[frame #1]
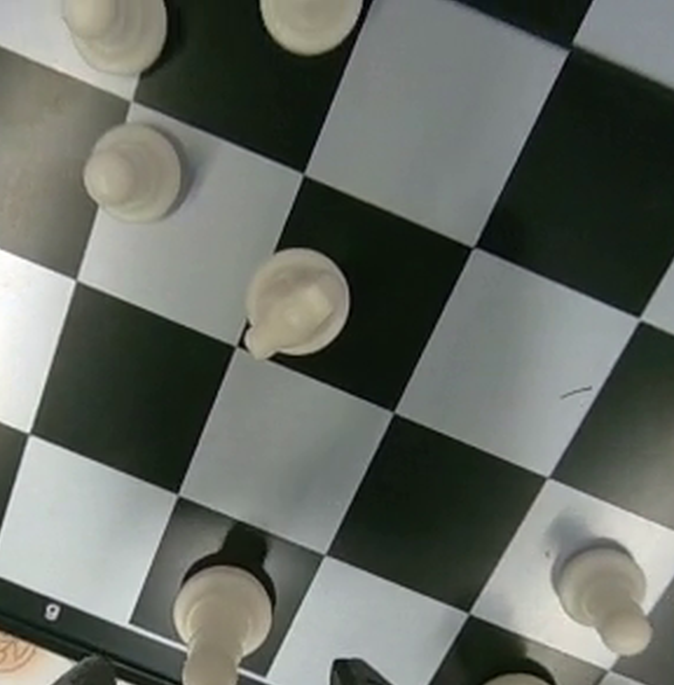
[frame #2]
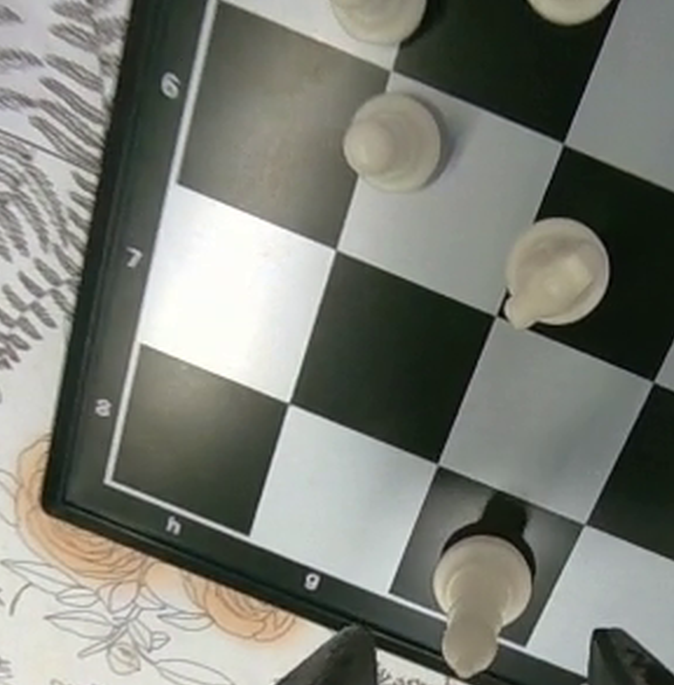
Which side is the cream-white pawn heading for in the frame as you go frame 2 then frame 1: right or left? left
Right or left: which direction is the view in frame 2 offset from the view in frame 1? left
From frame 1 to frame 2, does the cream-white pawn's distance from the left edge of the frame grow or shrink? grow
